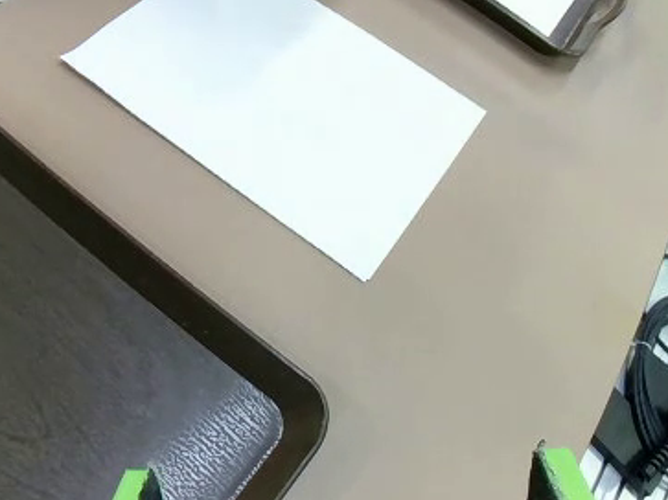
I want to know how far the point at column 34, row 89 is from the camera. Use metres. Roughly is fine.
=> 0.47m
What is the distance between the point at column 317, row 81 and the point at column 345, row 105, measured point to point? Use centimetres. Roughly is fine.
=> 3cm
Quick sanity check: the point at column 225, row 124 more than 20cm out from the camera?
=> Yes
